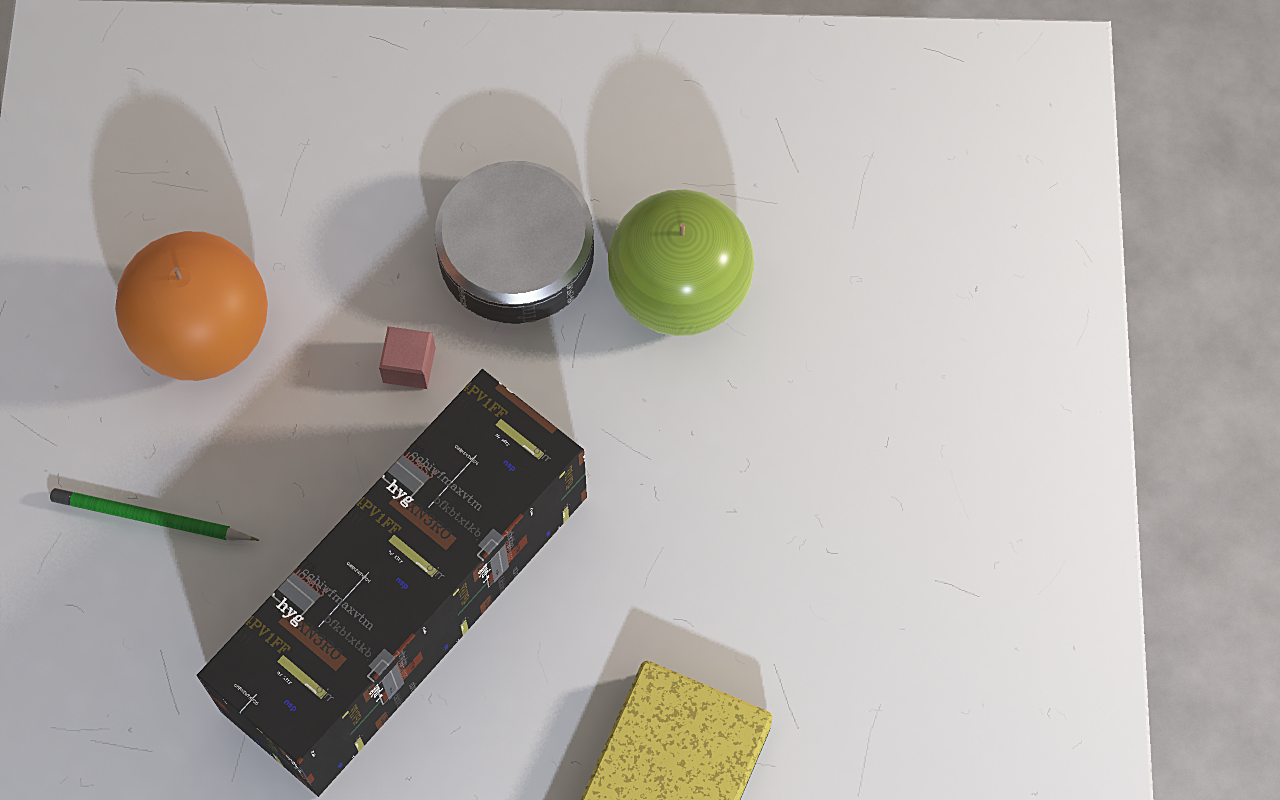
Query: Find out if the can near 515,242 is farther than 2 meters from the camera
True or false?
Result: False
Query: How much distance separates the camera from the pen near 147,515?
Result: 1.25 meters
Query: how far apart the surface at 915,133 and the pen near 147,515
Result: 0.47 meters
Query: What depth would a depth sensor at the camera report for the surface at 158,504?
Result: 1.26 meters
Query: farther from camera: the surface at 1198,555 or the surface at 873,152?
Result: The surface at 1198,555
